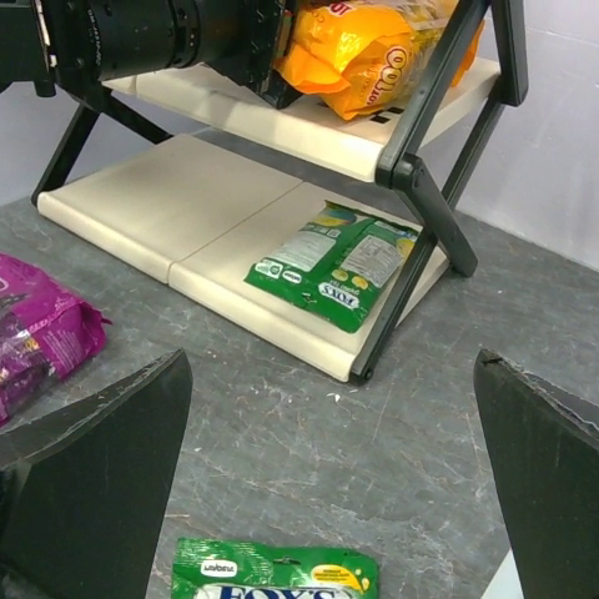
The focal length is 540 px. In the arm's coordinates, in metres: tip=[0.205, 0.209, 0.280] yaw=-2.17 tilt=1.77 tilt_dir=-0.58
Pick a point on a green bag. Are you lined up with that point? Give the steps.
Green bag: at (224, 568)
Going straight down, the gripper lands: below the picture
Offset right in the picture ≈ -0.057 m
Offset up in the picture ≈ 0.055 m
Picture right, in the arm's axes = (cos(yaw), sin(yaw)) = (cos(-2.17), sin(-2.17)) = (-0.564, -0.826)
Picture up, in the arm's axes = (-sin(yaw), cos(yaw)) = (0.826, -0.564)
Move = offset right · picture right + offset up · picture up = -0.057 · (-0.564, -0.826) + 0.055 · (0.826, -0.564) = (0.078, 0.016) m
Goal = tip + move = (0.205, 0.209) + (0.078, 0.016) = (0.283, 0.225) m
Distance to move = √(0.078² + 0.016²) = 0.080 m
Lined up (within 0.02 m)? 0.080 ≥ 0.02, so no
